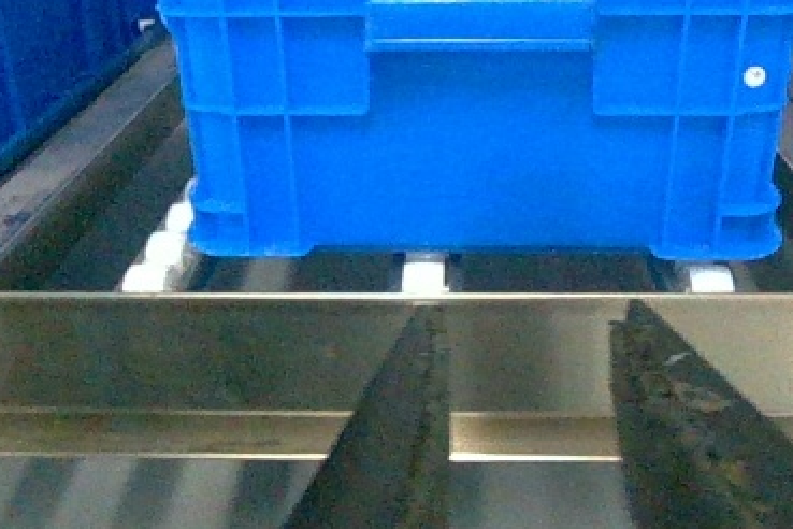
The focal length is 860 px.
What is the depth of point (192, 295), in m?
0.393
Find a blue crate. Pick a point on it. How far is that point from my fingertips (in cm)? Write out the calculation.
Where the fingertips would meet: at (513, 338), depth: about 10.1 cm
Blue crate: at (417, 50), depth: about 39.0 cm
Forward = object depth - fingertip depth = 39.0 - 10.1 = 28.9 cm
Right of the fingertips: about -1.8 cm
Down from the fingertips: about -6.5 cm
Straight-line distance = sqrt(forward^2 + right^2 + down^2) = sqrt(28.9^2 + (-1.8)^2 + (-6.5)^2) = 29.7 cm
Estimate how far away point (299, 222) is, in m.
0.450
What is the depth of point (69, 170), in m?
0.525
